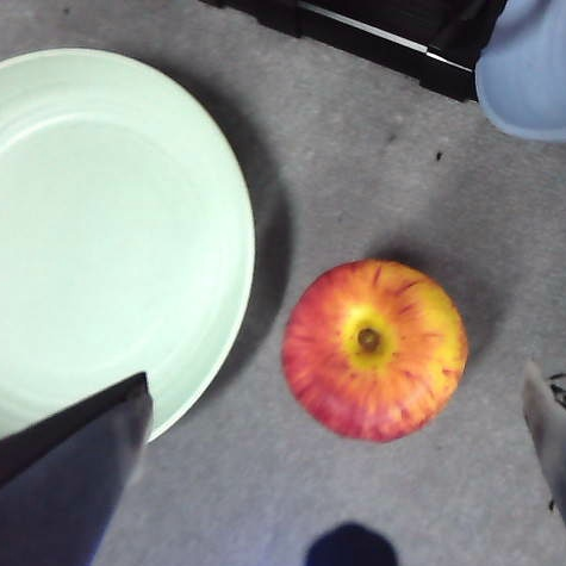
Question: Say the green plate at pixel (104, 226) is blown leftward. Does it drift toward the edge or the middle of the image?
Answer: the edge

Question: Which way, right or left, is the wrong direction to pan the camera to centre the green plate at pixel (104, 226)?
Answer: right

